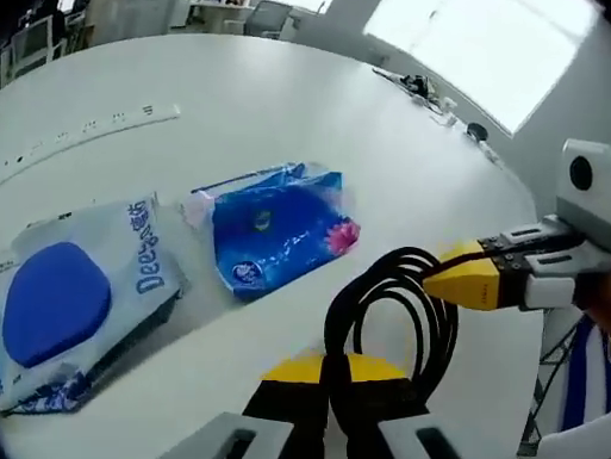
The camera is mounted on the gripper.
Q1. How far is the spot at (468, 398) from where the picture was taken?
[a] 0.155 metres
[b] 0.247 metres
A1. [a]

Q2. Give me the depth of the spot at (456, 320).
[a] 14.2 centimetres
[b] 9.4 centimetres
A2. [a]

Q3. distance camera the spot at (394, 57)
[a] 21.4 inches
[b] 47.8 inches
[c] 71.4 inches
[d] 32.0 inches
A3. [c]

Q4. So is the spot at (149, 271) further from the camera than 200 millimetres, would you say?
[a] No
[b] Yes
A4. [a]

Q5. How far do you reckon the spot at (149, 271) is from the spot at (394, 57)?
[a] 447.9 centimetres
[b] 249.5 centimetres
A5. [b]

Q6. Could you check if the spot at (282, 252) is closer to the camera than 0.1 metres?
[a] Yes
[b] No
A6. [b]

